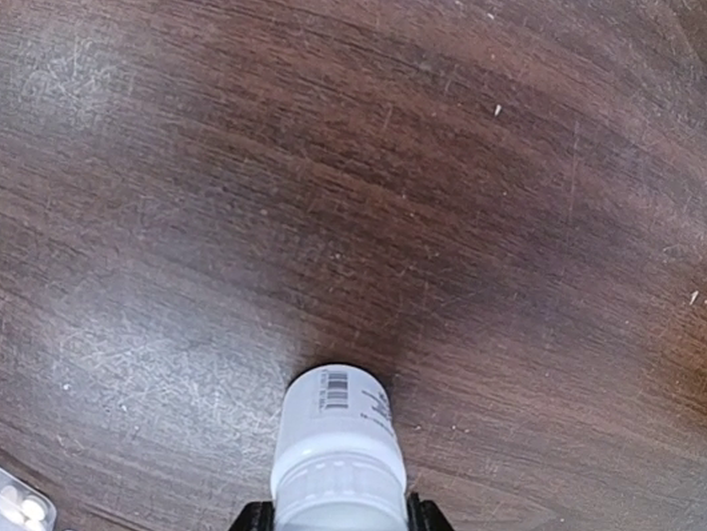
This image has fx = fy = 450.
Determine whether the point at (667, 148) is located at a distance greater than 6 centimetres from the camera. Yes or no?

Yes.

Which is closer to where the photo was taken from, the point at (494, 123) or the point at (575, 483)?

The point at (494, 123).

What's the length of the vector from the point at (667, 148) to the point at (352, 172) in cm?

11.0 centimetres.

